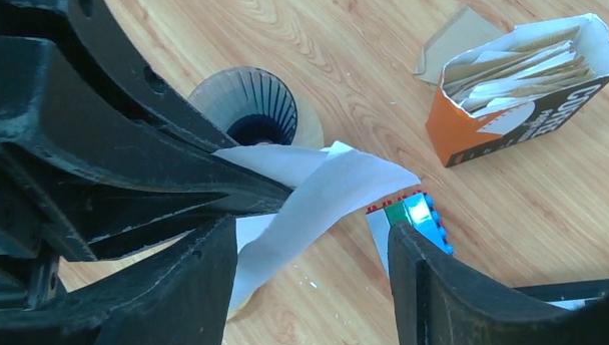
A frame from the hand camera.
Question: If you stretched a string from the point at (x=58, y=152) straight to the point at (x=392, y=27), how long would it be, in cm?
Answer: 49 centimetres

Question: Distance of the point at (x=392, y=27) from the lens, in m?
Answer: 0.52 metres

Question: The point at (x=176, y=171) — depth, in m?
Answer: 0.13 metres

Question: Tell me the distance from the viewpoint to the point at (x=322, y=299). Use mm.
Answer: 437 millimetres

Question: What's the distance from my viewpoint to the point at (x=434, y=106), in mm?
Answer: 406 millimetres

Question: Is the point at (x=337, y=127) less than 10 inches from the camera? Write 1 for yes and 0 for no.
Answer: 0

